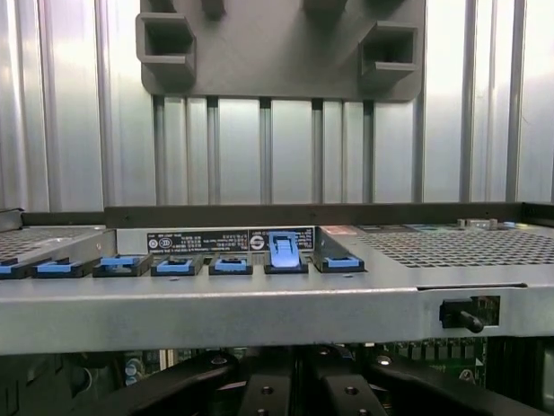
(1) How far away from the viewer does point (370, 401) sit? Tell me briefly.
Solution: Estimated at 8.2 cm.
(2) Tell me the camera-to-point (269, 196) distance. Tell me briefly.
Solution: Looks like 27.2 cm.
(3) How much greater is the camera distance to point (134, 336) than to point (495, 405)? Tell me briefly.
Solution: The gap is 2.2 cm.
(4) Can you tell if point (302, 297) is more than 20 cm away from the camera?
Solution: No.
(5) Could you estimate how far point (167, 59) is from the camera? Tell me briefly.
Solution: About 22.0 cm from the camera.
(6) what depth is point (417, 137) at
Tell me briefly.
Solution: 27.6 cm, roughly.
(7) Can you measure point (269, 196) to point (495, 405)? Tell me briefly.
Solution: About 20.7 cm, straight-line.
